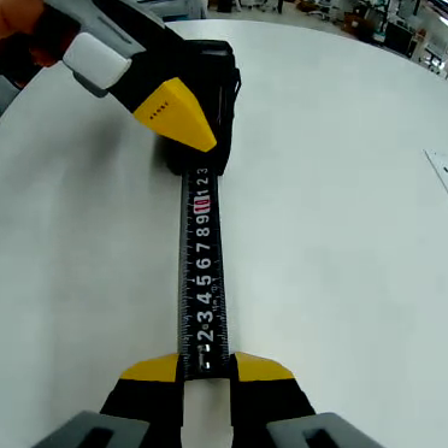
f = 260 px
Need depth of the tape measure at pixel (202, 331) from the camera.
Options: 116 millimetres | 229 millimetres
116 millimetres
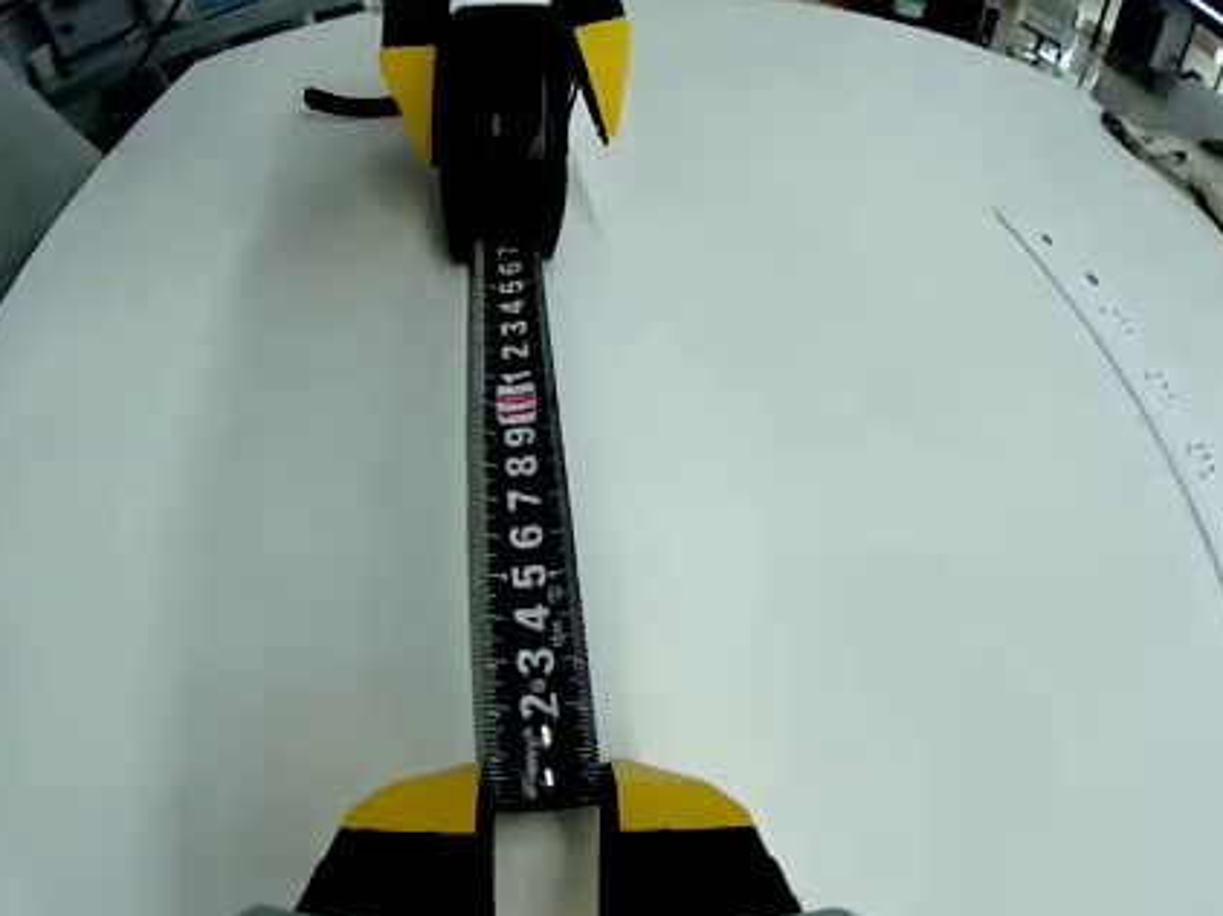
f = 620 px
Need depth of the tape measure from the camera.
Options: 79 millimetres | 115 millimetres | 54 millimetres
115 millimetres
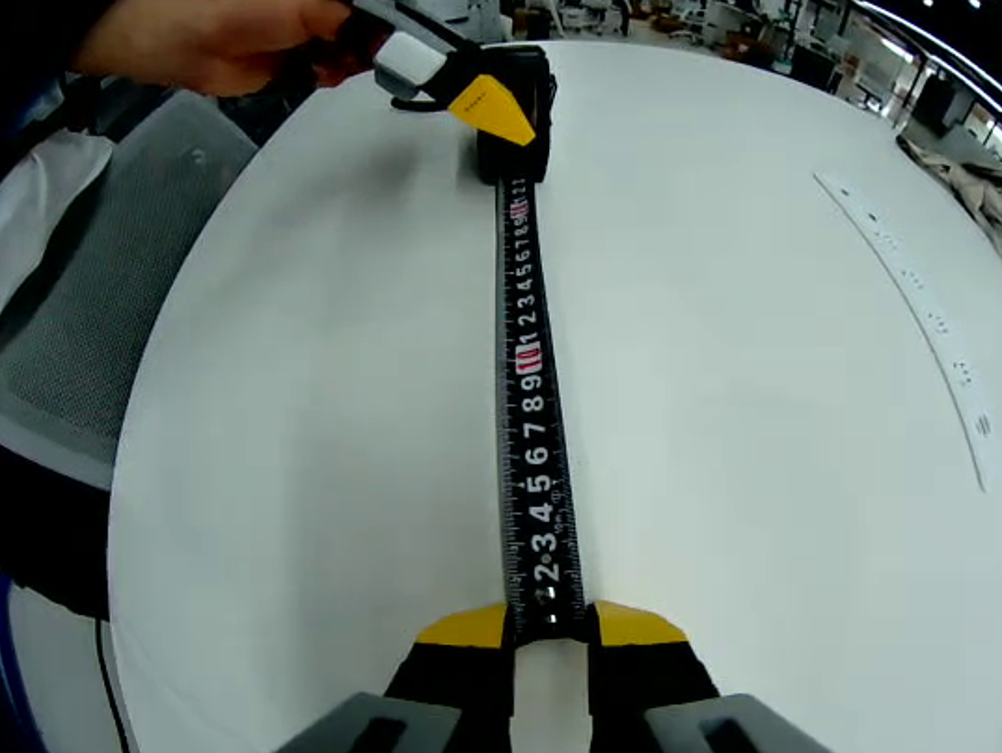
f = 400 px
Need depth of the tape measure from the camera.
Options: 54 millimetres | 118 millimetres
118 millimetres
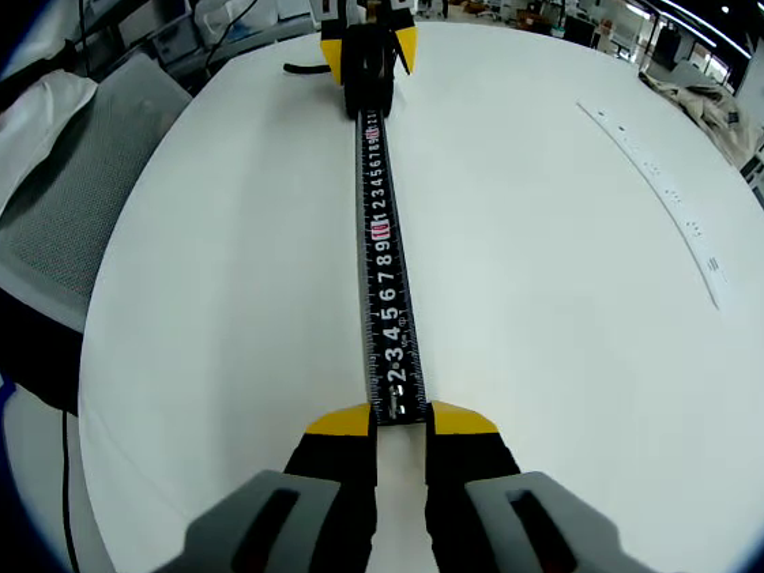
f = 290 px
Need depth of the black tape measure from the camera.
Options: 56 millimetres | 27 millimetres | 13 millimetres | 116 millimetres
116 millimetres
